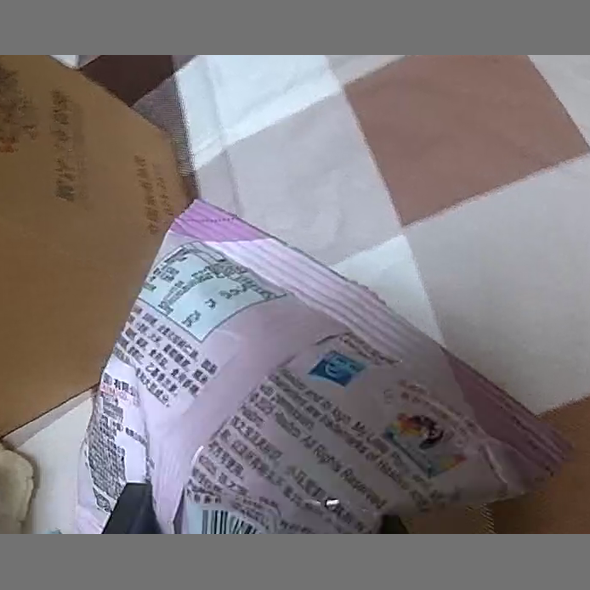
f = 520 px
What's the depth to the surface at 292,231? about 10.9 inches
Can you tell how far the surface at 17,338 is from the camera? about 9.0 inches
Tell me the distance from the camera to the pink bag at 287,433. about 3.8 inches
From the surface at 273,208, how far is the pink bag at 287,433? about 8.0 inches
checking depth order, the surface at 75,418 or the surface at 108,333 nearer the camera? the surface at 108,333
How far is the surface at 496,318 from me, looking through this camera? about 8.6 inches
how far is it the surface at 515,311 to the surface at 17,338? about 9.2 inches
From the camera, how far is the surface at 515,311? about 8.5 inches
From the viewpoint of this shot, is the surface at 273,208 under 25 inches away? yes
